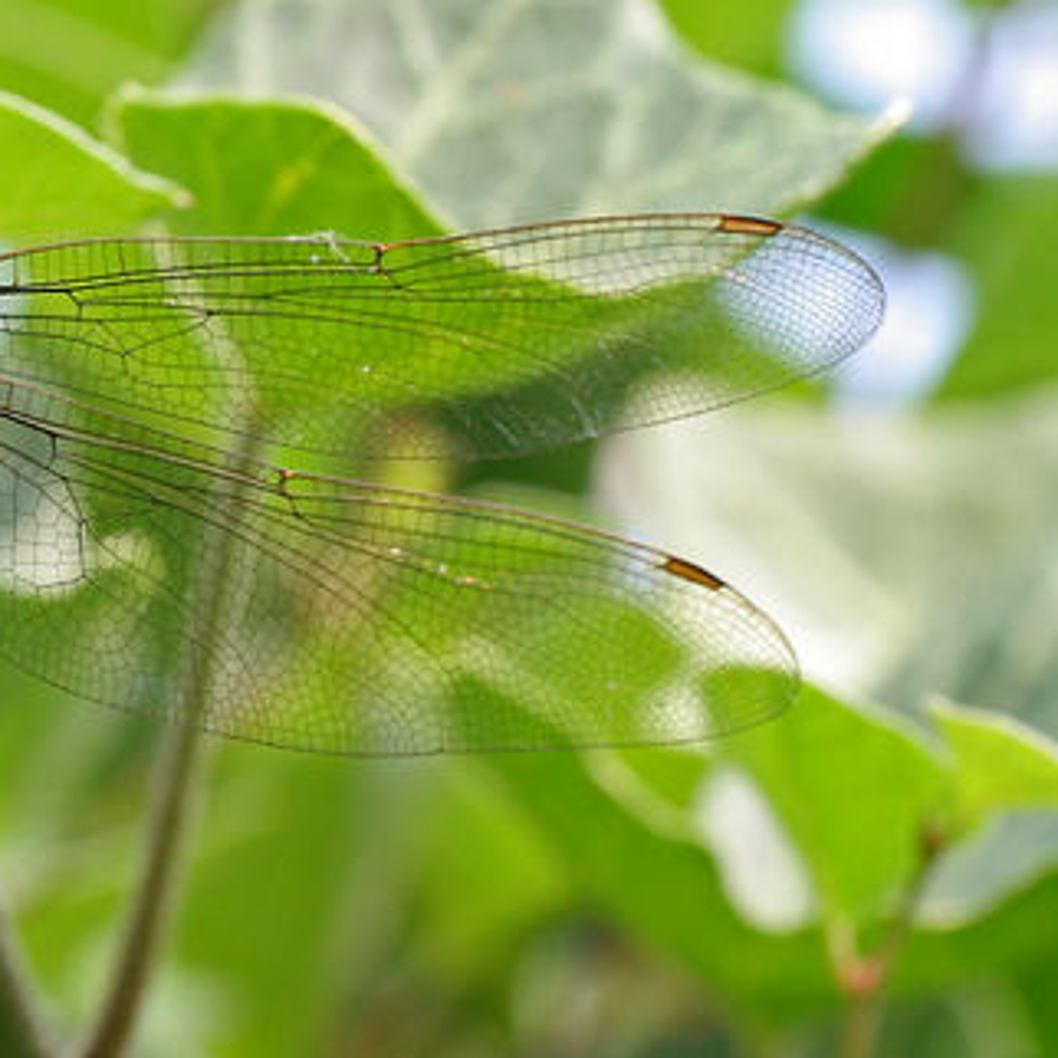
1. How far apart, point to point, are the plant stem located at (165,829) and the green leaf located at (530,73)? A rough figure will do.
They're about 50 millimetres apart.
